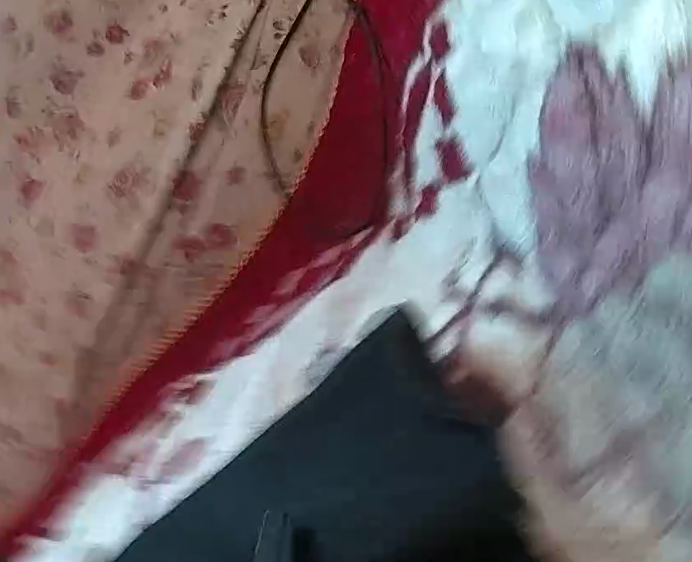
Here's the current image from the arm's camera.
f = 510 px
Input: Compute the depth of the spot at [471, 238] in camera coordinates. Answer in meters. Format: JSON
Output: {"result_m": 0.216}
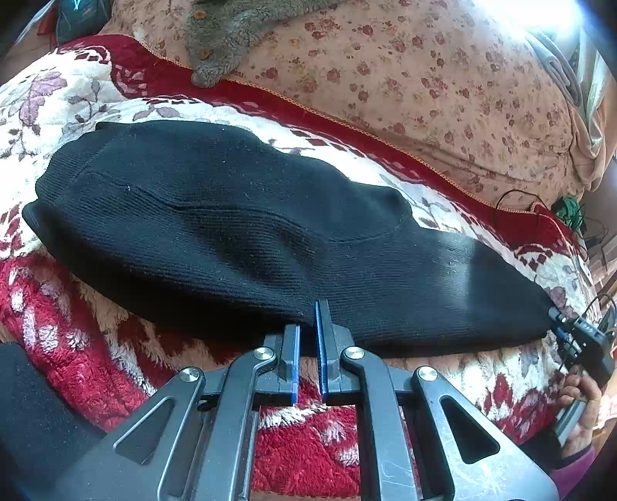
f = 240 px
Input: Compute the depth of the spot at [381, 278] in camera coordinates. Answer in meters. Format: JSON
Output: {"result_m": 0.148}
